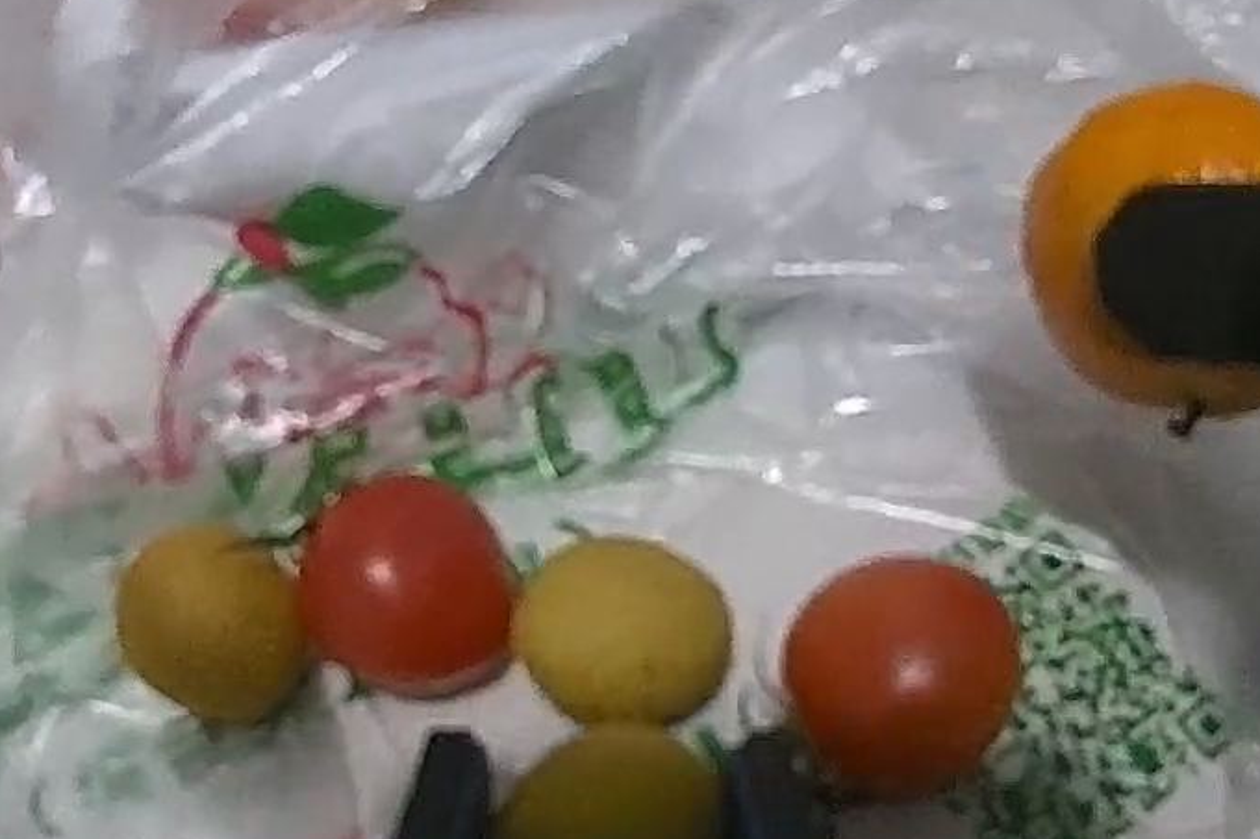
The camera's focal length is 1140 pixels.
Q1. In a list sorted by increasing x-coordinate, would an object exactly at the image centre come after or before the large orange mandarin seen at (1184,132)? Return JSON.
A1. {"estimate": "before"}

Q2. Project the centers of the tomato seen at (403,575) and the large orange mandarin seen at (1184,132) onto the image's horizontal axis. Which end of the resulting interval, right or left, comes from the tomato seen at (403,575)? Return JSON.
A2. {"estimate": "left"}

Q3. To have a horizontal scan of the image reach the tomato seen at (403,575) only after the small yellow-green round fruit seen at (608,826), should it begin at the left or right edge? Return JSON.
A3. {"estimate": "right"}

